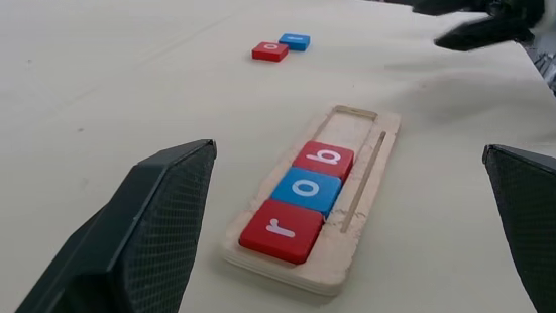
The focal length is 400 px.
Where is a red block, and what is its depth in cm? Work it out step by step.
Position in the image: (284, 230)
Opposite edges: (252, 220), (314, 241)
Size in the image = √((314 − 252)² + (241 − 220)²) = 65 px
Real size ≈ 3.1 cm
Depth = focal length × real size ÷ size in the image = 400 × 3.1 ÷ 65 = 19.1 cm
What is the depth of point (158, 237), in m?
0.067
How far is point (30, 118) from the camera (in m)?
0.285
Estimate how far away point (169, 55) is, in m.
0.420
